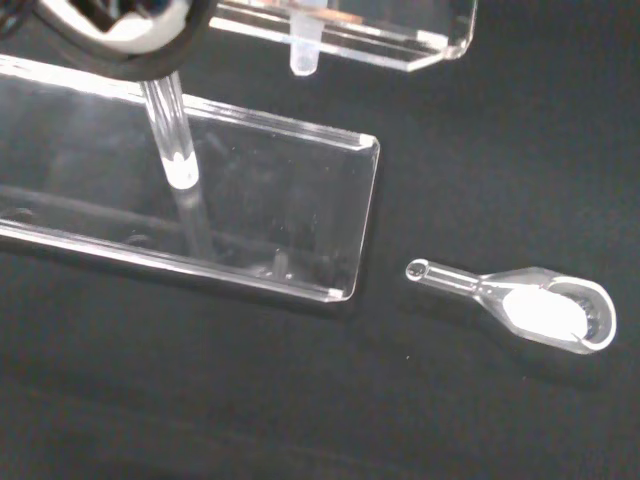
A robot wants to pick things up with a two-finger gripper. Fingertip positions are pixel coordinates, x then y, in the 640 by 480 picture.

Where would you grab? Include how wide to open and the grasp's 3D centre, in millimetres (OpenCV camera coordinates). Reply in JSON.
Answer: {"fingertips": [[532, 337], [550, 260]], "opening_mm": 44, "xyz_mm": [114, 29, 319]}

